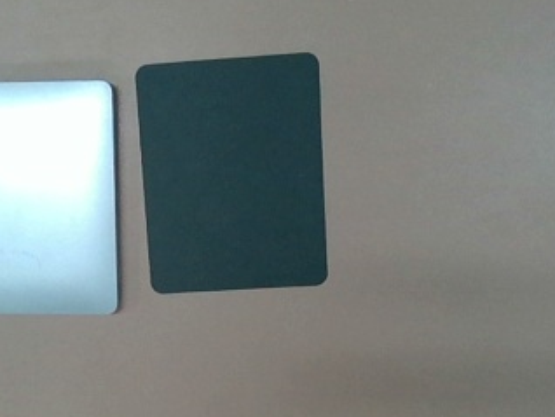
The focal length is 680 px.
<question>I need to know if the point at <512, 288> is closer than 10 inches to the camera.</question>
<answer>No.</answer>
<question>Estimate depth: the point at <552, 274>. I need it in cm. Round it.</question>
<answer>64 centimetres.</answer>
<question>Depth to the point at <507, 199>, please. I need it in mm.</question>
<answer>635 millimetres.</answer>
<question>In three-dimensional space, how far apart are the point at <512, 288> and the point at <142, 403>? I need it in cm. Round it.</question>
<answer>36 centimetres.</answer>
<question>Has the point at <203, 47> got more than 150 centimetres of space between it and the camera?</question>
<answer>No.</answer>
